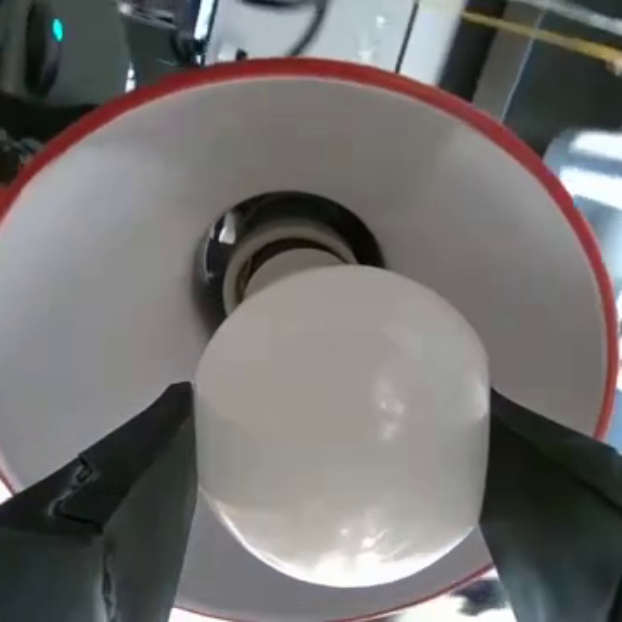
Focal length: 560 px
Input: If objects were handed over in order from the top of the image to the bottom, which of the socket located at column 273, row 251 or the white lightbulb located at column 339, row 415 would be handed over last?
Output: the white lightbulb
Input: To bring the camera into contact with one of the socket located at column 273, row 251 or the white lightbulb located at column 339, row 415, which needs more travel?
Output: the socket
